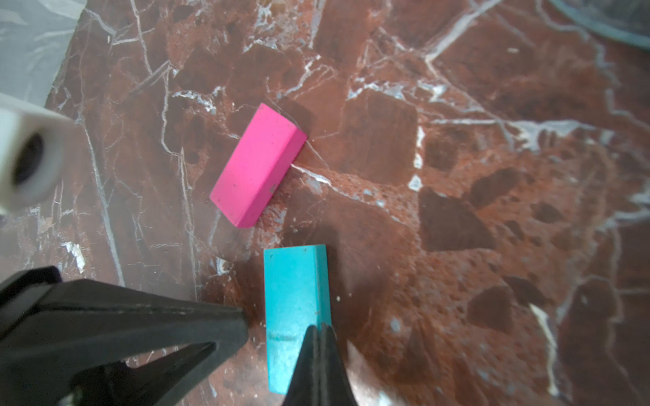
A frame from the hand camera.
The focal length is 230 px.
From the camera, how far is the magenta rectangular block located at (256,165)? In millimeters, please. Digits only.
123
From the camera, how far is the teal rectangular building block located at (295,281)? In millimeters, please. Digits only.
105
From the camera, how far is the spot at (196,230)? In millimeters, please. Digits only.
156
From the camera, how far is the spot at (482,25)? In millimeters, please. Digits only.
99
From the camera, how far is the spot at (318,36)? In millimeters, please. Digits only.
134
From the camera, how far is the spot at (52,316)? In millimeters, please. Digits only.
84
